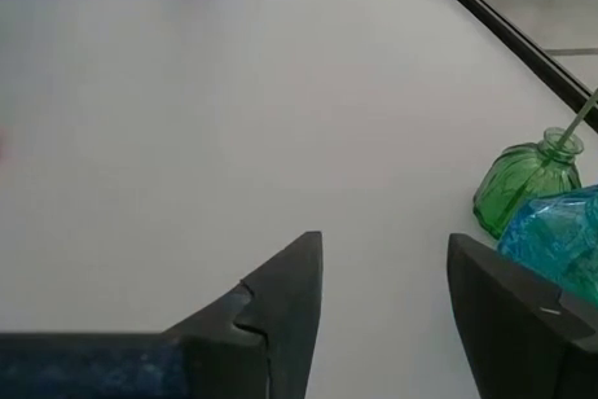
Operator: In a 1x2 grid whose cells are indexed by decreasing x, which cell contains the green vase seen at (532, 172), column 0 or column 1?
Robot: column 0
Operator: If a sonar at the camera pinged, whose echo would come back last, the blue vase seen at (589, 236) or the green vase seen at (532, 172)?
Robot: the green vase
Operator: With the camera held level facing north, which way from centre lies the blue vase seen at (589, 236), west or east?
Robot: east
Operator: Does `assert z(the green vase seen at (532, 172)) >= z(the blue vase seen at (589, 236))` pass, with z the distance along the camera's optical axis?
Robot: yes
